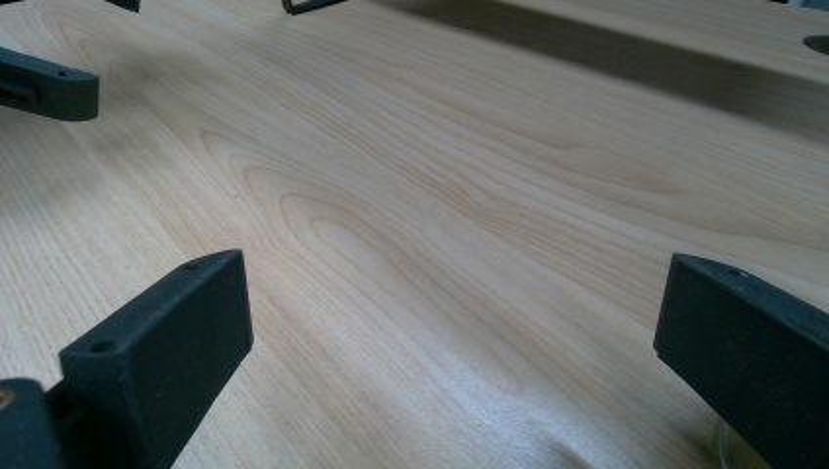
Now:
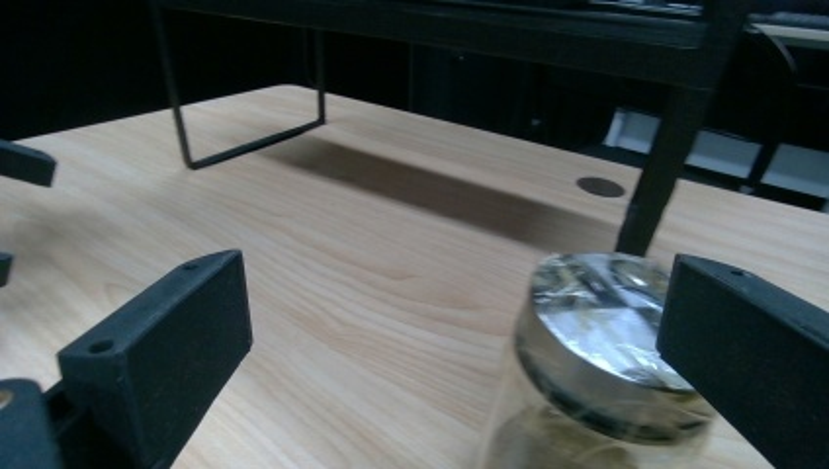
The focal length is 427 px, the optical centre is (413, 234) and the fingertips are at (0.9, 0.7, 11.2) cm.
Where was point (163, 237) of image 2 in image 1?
[263, 84]
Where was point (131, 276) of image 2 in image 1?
[228, 123]
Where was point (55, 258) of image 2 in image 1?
[148, 100]
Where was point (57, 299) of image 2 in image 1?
[150, 144]
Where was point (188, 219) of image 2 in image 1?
[291, 66]
